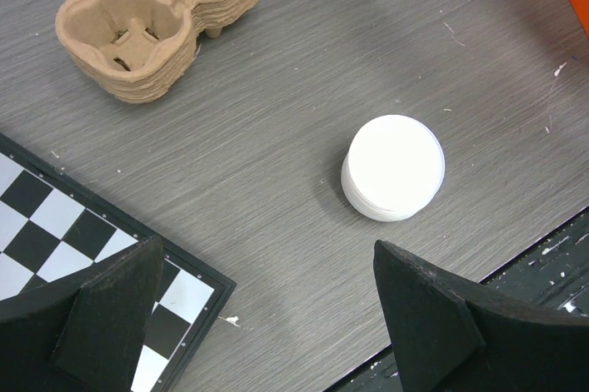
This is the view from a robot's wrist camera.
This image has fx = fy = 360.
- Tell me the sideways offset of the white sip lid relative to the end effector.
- 4.5 inches right
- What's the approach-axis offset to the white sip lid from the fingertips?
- 6.3 inches
